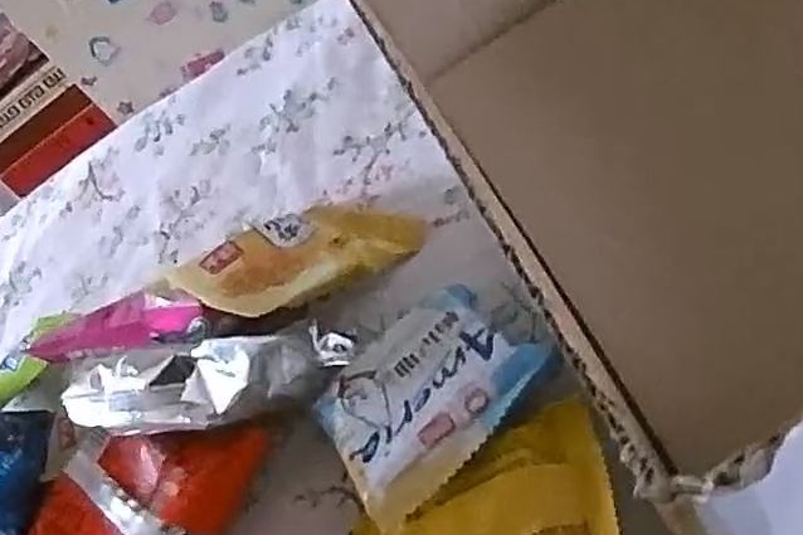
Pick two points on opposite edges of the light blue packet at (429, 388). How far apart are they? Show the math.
Actual size ≈ 6.1 cm
Edges: (346, 472), (496, 322)
Size in the image = sqrt((496 - 346)^2 + (472 - 322)^2) = 212 px
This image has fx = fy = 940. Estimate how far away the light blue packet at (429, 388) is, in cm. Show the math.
Depth = focal length * actual size / size in the image = 940 * 6.1 / 212 = 27.0 cm
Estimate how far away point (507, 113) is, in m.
0.335
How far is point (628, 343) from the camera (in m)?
0.254
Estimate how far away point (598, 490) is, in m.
0.228
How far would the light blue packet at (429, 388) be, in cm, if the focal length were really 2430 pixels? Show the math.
Depth = focal length * actual size / size in the image = 2430 * 6.1 / 212 = 69.9 cm
